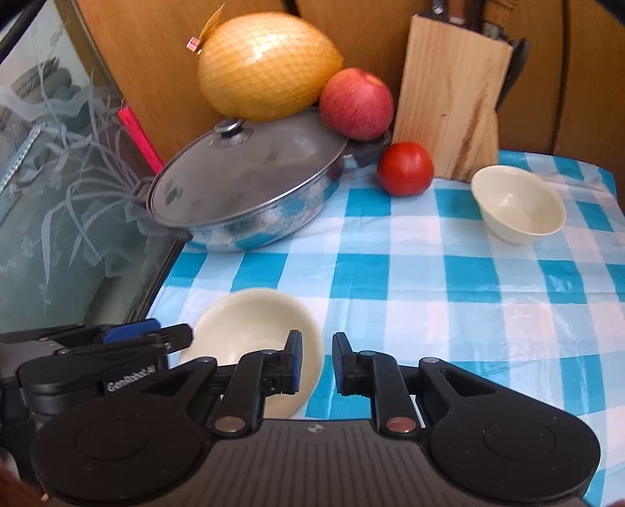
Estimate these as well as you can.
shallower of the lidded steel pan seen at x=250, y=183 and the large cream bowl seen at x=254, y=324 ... the large cream bowl
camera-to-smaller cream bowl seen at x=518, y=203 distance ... 11 inches
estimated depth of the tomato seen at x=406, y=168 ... 12 inches
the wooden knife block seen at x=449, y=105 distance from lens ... 11 inches
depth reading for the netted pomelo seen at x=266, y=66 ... 10 inches
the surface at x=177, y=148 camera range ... 21 inches
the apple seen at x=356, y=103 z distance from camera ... 10 inches
